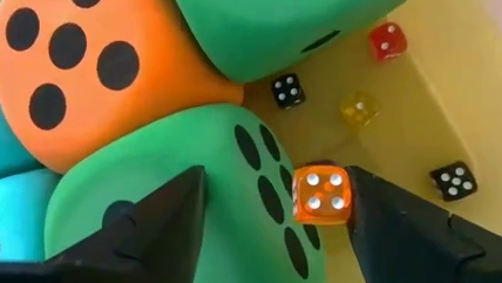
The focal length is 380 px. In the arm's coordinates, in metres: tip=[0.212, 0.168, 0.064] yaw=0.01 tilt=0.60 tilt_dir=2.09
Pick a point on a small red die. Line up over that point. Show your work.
Small red die: pixel (386, 35)
Going straight down, the gripper lands at: (313, 178)
Error right in the picture ≈ 0.038 m
Error up in the picture ≈ 0.066 m
Picture right, in the arm's axes = (cos(yaw), sin(yaw)) = (cos(0.01), sin(0.01)) = (1.000, 0.010)
Picture up, in the arm's axes = (-sin(yaw), cos(yaw)) = (-0.010, 1.000)
Move = error right × picture right + error up × picture up = 0.038 × (1.000, 0.010) + 0.066 × (-0.010, 1.000) = (0.037, 0.066) m
Target = tip + move = (0.212, 0.168) + (0.037, 0.066) = (0.249, 0.234) m
Distance to move = √(0.037² + 0.066²) = 0.076 m
Lined up before moving (within 0.02 m)? 0.076 ≥ 0.02, so no
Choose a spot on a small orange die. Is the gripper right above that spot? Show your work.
Small orange die: pixel (321, 184)
Going straight down, the gripper lands at: (313, 178)
Error right in the picture ≈ 0.015 m
Error up in the picture ≈ -0.002 m
Picture right, in the arm's axes = (cos(yaw), sin(yaw)) = (cos(0.01), sin(0.01)) = (1.000, 0.010)
Picture up, in the arm's axes = (-sin(yaw), cos(yaw)) = (-0.010, 1.000)
Move = error right × picture right + error up × picture up = 0.015 × (1.000, 0.010) + (-0.002) × (-0.010, 1.000) = (0.015, -0.002) m
Target = tip + move = (0.212, 0.168) + (0.015, -0.002) = (0.227, 0.166) m
Distance to move = √(0.015² + (-0.002)²) = 0.015 m
Lined up (within 0.02 m)? 0.015 < 0.02, so yes
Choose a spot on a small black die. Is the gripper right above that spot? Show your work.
Small black die: pixel (454, 180)
Going straight down, the gripper lands at: (313, 178)
Error right in the picture ≈ 0.061 m
Error up in the picture ≈ -0.002 m
Picture right, in the arm's axes = (cos(yaw), sin(yaw)) = (cos(0.01), sin(0.01)) = (1.000, 0.010)
Picture up, in the arm's axes = (-sin(yaw), cos(yaw)) = (-0.010, 1.000)
Move = error right × picture right + error up × picture up = 0.061 × (1.000, 0.010) + (-0.002) × (-0.010, 1.000) = (0.061, -0.001) m
Target = tip + move = (0.212, 0.168) + (0.061, -0.001) = (0.273, 0.167) m
Distance to move = √(0.061² + (-0.001)²) = 0.061 m
Lined up (within 0.02 m)? 0.061 ≥ 0.02, so no
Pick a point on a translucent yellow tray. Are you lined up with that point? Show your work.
Translucent yellow tray: pixel (465, 112)
Going straight down, the gripper lands at: (313, 178)
Error right in the picture ≈ 0.068 m
Error up in the picture ≈ 0.028 m
Picture right, in the arm's axes = (cos(yaw), sin(yaw)) = (cos(0.01), sin(0.01)) = (1.000, 0.010)
Picture up, in the arm's axes = (-sin(yaw), cos(yaw)) = (-0.010, 1.000)
Move = error right × picture right + error up × picture up = 0.068 × (1.000, 0.010) + 0.028 × (-0.010, 1.000) = (0.068, 0.029) m
Target = tip + move = (0.212, 0.168) + (0.068, 0.029) = (0.280, 0.197) m
Distance to move = √(0.068² + 0.029²) = 0.074 m
Lined up (within 0.02 m)? 0.074 ≥ 0.02, so no
